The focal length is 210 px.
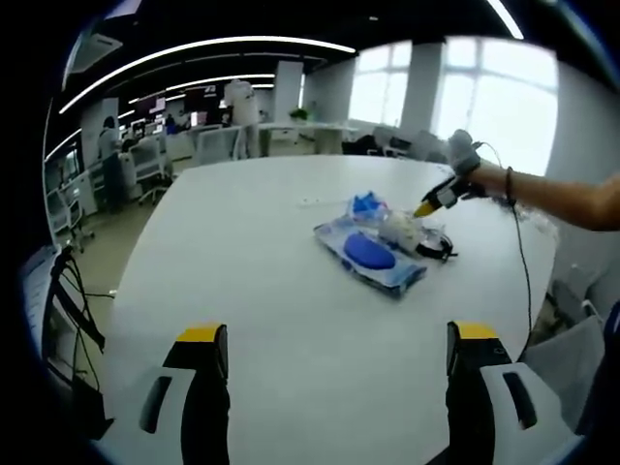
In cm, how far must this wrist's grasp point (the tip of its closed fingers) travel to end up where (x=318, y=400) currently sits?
13.7

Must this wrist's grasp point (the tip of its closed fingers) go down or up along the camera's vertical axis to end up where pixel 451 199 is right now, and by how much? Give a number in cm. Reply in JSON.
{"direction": "up", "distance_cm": 12.3}

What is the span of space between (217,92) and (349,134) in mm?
2258

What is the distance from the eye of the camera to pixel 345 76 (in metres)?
3.69

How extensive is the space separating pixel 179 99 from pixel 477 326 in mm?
6982

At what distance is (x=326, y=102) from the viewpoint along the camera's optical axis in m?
4.62

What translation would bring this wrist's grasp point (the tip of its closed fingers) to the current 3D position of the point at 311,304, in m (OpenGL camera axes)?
(-0.023, -0.046, -0.163)

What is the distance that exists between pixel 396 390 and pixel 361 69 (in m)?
4.80

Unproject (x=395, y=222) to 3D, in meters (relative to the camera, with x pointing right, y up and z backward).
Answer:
(0.131, 0.032, -0.390)

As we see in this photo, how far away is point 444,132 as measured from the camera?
215.5 cm

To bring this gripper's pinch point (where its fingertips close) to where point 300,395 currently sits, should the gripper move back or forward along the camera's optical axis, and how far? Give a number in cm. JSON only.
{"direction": "forward", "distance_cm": 5.2}

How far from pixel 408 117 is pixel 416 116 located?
0.16 metres

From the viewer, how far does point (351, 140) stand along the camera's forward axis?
2829 mm

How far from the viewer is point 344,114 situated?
415.7 cm

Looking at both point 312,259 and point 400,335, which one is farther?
point 312,259

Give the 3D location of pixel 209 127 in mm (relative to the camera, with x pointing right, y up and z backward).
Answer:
(-1326, 1234, -1761)

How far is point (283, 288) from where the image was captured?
30.8cm

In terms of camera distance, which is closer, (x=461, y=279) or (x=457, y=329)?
(x=457, y=329)

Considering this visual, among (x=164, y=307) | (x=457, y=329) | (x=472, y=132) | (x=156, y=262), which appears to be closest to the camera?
(x=457, y=329)

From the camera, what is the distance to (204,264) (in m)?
0.32

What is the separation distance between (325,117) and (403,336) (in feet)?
18.73

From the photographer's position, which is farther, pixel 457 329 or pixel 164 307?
pixel 164 307

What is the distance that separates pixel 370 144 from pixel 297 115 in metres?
1.60

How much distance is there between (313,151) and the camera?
3743 mm

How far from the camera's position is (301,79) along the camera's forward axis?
4.41 meters

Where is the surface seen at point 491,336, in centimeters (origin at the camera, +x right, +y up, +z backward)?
(8.5, -5.1, -7.3)

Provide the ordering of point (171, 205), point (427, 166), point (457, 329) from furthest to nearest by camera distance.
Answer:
point (427, 166) → point (171, 205) → point (457, 329)
